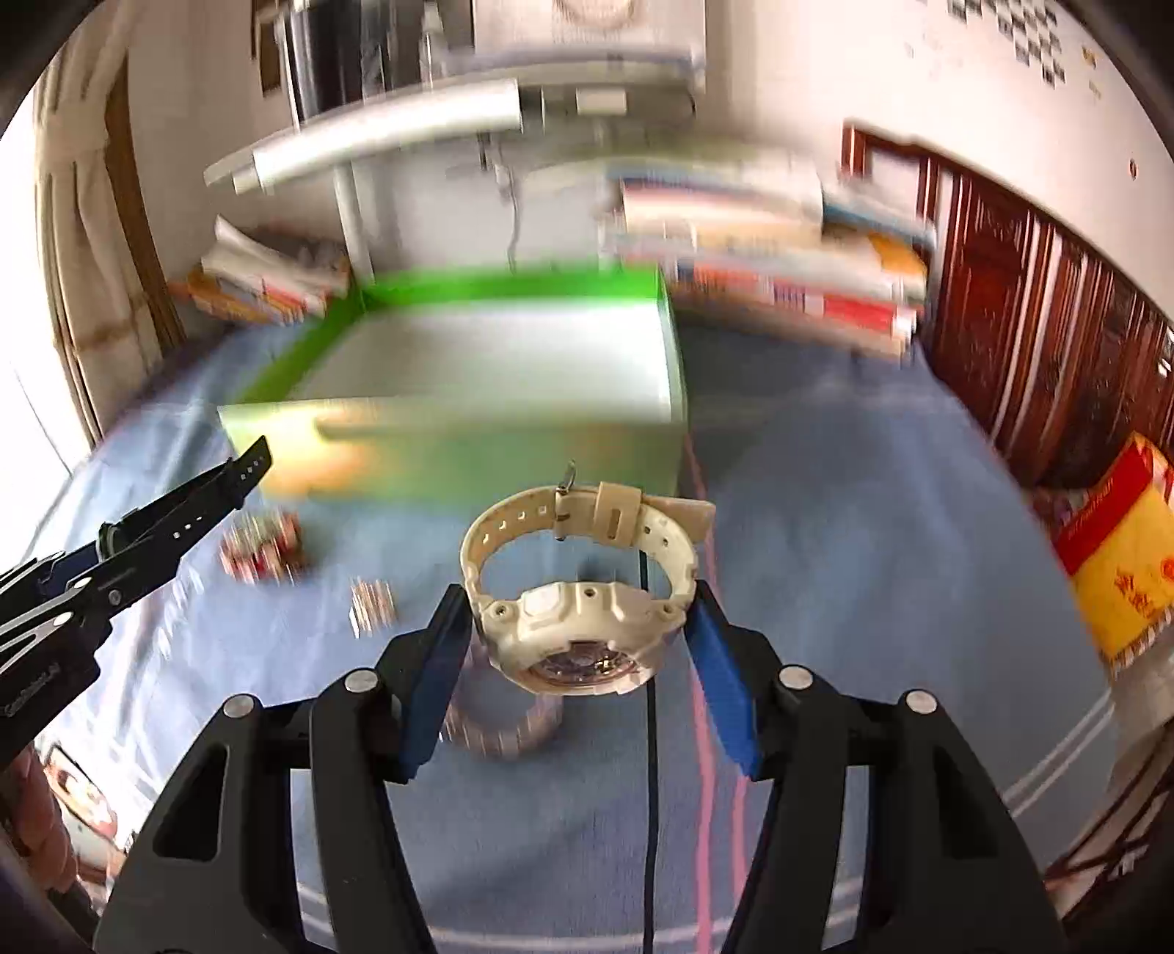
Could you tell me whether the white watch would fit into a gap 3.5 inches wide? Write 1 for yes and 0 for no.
1

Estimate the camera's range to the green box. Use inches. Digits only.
8.1

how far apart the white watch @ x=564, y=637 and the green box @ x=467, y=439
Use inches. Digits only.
5.3

